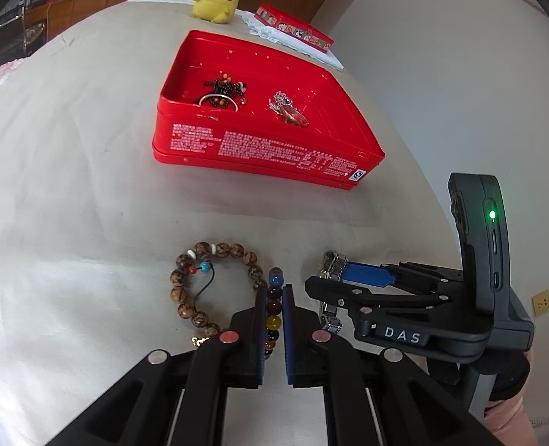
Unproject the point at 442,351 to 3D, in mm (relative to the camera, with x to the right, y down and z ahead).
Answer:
(92, 69, 87)

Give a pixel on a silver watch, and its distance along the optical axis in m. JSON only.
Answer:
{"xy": [330, 265], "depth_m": 0.212}

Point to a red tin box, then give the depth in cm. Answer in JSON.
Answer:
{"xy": [258, 156], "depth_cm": 21.4}

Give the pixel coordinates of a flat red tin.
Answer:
(292, 28)

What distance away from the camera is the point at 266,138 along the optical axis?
196 millimetres

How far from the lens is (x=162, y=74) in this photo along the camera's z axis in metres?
0.259

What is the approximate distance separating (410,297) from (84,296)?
0.708ft

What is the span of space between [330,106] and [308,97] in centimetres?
6.6

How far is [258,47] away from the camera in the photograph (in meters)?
0.294

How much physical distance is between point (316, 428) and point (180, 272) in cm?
16.6

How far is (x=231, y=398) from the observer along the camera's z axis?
0.405 ft

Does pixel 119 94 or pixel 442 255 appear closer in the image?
pixel 119 94

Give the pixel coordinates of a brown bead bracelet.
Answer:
(213,284)

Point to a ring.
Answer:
[288, 107]

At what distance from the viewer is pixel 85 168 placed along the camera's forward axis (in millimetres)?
153

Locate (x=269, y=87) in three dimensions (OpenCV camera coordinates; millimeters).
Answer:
(-8, -233, 352)

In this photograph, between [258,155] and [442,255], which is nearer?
[258,155]

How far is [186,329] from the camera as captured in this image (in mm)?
137

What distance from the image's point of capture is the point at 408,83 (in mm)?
1027

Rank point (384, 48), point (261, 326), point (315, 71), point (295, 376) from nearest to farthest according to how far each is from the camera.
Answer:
point (295, 376) → point (261, 326) → point (315, 71) → point (384, 48)

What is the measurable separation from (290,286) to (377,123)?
0.571 m

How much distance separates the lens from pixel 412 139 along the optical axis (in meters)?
1.060
